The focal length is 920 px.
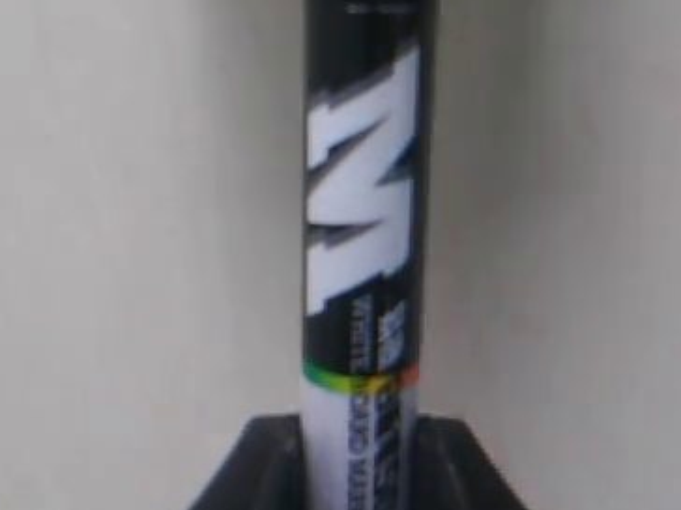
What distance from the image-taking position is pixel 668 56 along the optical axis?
135mm

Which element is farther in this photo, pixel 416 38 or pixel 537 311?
pixel 537 311

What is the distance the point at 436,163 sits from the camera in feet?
0.466

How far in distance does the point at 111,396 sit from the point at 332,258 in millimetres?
67

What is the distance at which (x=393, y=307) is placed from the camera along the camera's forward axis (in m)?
0.106

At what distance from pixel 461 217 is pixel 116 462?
7.2 centimetres

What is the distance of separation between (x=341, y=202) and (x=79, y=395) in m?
0.076

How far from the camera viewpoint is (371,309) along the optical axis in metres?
0.106

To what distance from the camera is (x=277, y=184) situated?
146 mm

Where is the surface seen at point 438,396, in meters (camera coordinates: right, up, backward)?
(0.016, -0.023, -0.149)

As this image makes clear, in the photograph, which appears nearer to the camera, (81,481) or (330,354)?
(330,354)

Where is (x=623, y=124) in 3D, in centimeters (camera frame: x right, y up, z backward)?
(4.3, 2.0, -13.8)

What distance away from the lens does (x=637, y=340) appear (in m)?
0.143

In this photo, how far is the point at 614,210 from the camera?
14.0 centimetres

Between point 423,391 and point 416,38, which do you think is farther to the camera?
point 423,391

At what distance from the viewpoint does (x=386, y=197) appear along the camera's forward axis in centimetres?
10.2

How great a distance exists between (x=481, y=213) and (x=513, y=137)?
13 mm

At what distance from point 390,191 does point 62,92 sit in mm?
71

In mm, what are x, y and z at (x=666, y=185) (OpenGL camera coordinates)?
(49, 10, -138)

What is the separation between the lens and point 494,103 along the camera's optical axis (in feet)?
0.458

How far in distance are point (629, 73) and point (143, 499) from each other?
0.105m
